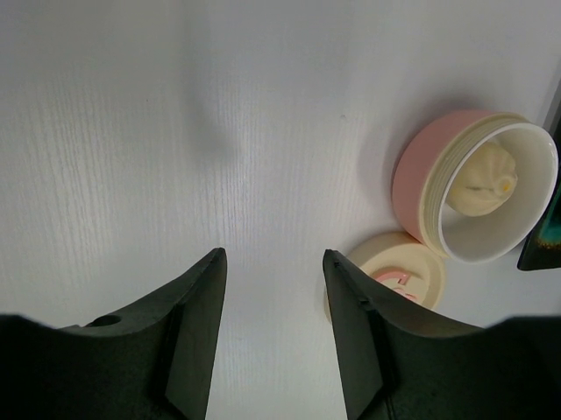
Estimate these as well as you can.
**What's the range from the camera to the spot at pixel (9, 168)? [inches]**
7.4

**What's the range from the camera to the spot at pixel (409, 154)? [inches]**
10.3

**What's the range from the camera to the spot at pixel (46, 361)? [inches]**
1.5

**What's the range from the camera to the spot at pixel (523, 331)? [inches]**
1.4

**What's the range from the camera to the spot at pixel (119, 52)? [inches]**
7.3

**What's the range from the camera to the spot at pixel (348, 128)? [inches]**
9.7

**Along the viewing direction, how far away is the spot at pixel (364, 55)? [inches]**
9.0

